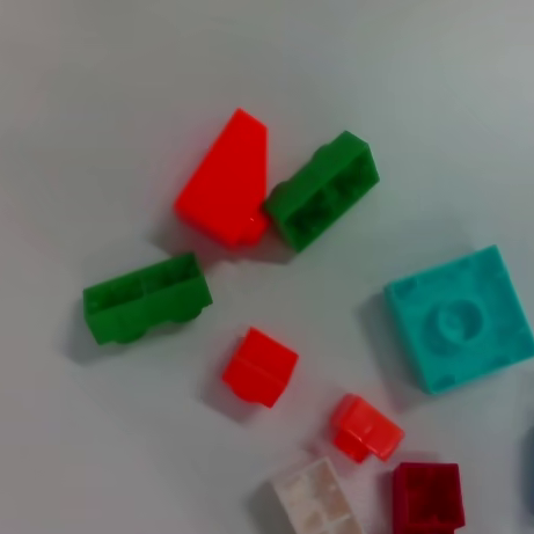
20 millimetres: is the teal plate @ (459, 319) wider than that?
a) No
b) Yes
b) Yes
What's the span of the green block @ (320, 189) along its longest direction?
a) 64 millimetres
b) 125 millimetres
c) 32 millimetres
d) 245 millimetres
c) 32 millimetres
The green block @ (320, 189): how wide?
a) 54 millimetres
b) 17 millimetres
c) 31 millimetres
b) 17 millimetres
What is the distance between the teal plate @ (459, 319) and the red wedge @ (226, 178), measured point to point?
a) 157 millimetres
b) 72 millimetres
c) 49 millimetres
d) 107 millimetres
b) 72 millimetres
